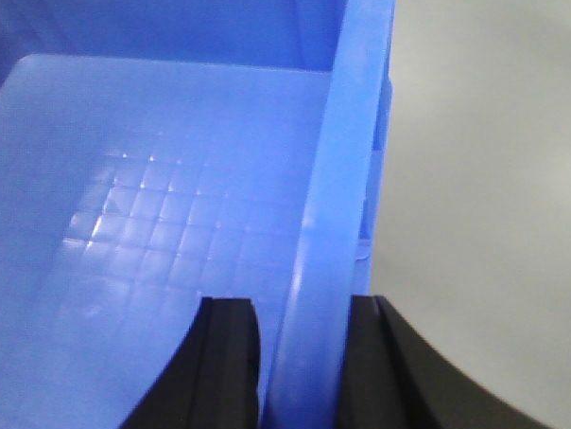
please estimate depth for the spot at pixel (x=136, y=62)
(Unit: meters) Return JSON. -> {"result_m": 0.352}
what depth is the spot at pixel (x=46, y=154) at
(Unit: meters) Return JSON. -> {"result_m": 0.342}
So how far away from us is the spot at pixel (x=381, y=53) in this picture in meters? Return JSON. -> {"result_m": 0.140}
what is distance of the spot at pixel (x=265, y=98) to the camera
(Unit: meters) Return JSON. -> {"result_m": 0.334}
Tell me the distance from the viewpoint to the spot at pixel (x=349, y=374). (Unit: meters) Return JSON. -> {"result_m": 0.090}
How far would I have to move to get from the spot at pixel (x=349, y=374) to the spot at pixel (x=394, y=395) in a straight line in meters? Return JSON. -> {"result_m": 0.009}
